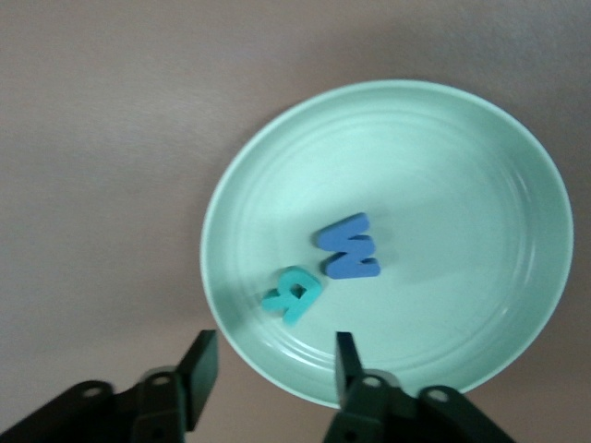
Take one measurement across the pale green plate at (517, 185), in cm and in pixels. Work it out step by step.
True size ≈ 19.7 cm
Edge pixels: (200, 262), (572, 219)
Size in pixels = √((572 − 200)² + (262 − 219)²) = 374 px
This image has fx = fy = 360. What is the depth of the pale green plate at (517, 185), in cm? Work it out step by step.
Distance from the camera = focal length × true size / size in pixels = 360 × 19.7 / 374 = 19.0 cm
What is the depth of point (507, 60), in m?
0.183
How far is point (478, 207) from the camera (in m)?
0.201
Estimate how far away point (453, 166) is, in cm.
19.3
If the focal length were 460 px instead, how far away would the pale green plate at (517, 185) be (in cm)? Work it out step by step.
Distance from the camera = focal length × true size / size in pixels = 460 × 19.7 / 374 = 24.2 cm
